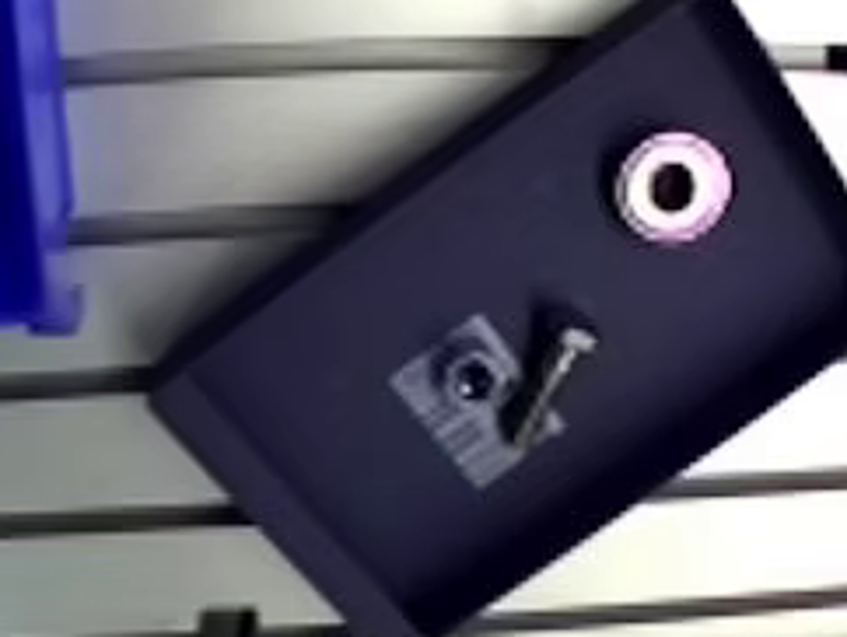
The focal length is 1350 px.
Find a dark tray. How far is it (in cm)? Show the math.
Location: (414, 526)
Endpoints: (263, 526), (807, 126)
Span in the image = sqrt((807 - 263)^2 + (526 - 126)^2) = 675 px
Physical span: about 21.0 cm
Distance from the camera = focal length * physical span / span in the image = 1350 * 21.0 / 675 = 42.0 cm
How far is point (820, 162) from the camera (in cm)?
38.4
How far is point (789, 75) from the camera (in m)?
0.396
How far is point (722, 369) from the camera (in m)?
0.432
